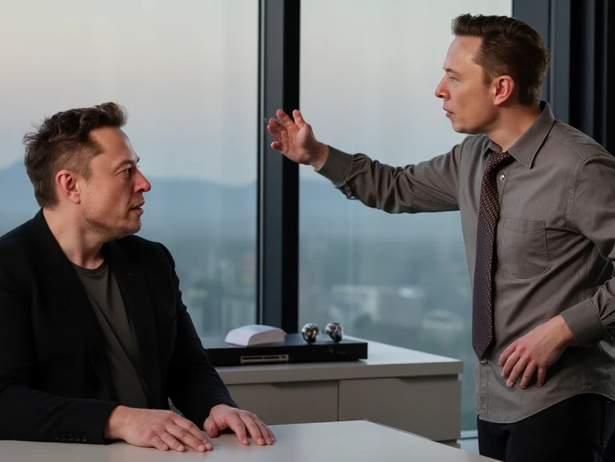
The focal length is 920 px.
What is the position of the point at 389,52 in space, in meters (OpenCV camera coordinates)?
(0.32, -0.70, 3.64)

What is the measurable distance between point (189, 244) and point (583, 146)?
1.68m

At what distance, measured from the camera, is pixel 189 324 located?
2.29 metres

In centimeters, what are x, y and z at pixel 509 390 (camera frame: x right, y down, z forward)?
(46, 36, 211)

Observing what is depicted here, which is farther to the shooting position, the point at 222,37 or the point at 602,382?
the point at 222,37

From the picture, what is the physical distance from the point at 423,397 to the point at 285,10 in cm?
145

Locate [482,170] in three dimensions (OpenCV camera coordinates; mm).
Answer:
(433, -150, 2288)

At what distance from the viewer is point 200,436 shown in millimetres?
1710

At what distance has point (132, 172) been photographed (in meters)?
2.16

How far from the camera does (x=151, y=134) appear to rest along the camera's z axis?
327 centimetres

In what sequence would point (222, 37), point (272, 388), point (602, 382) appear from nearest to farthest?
1. point (602, 382)
2. point (272, 388)
3. point (222, 37)

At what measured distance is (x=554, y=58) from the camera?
375 cm

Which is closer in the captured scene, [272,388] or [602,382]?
[602,382]

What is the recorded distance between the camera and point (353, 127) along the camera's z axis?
3.58m

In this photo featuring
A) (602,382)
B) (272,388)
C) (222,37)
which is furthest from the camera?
(222,37)

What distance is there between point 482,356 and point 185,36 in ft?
5.68

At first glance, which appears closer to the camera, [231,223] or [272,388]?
[272,388]

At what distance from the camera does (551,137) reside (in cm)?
216

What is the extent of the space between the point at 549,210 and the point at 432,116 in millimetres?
1727

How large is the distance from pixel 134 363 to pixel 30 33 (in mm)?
1463

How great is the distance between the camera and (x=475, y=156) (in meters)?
2.37

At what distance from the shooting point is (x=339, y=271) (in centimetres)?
358

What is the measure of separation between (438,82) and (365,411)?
4.83 ft
